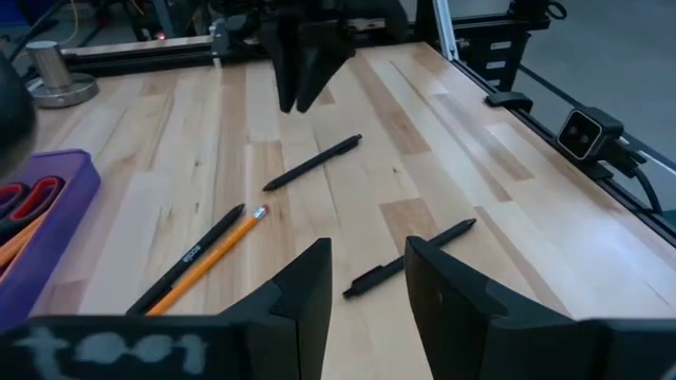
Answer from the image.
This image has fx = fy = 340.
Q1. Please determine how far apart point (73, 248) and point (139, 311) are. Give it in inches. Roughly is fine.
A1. 5 in

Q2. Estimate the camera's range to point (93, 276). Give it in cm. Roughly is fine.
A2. 29 cm

